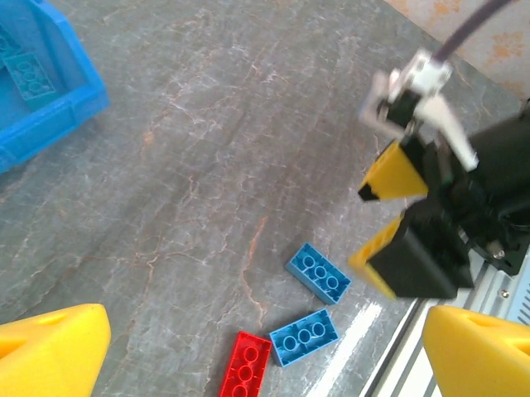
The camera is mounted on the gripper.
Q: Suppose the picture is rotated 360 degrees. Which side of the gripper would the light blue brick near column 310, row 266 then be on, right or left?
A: right
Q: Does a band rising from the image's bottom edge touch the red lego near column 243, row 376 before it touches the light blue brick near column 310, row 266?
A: yes
